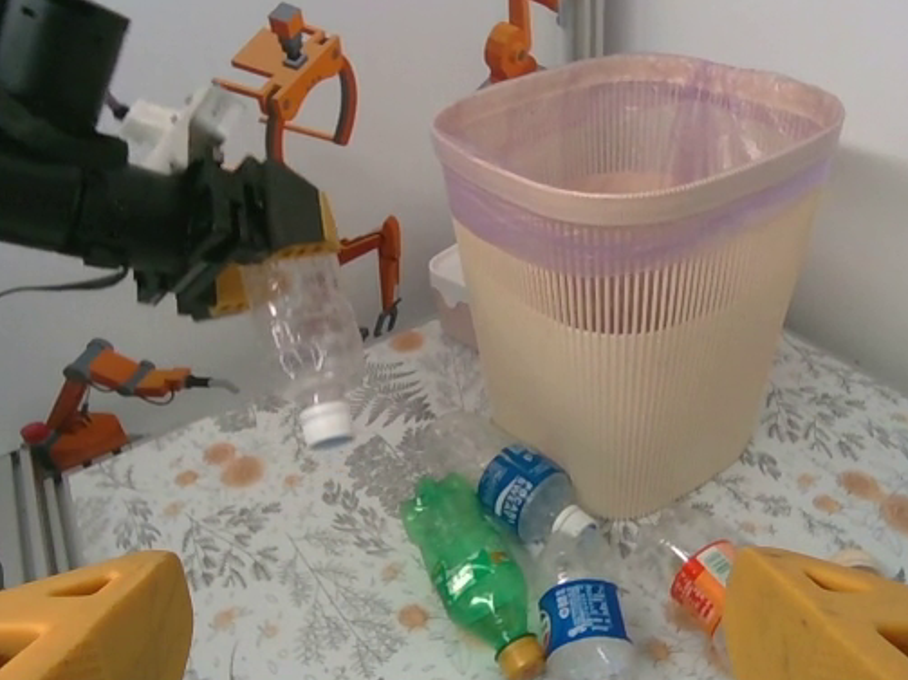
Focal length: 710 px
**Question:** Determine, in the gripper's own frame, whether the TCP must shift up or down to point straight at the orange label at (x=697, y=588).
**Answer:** down

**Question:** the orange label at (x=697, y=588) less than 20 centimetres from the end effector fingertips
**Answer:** no

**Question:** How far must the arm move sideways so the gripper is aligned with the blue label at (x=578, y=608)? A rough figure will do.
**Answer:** right: 8 centimetres

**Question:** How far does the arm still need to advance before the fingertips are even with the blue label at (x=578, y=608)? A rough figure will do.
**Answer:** 26 centimetres

